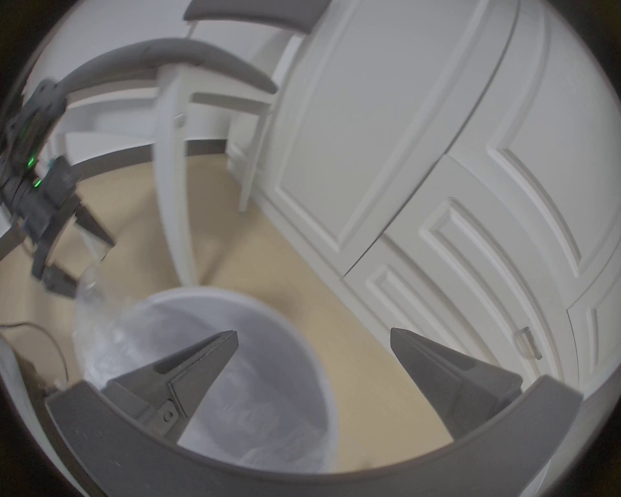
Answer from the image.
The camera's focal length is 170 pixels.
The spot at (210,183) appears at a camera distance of 64.7 cm.
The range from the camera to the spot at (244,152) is 60.5 cm.
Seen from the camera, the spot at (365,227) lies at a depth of 36.0 cm.
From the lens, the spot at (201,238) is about 45.5 cm away.
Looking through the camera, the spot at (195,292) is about 14.1 cm away.
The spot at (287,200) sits 50.9 cm from the camera.
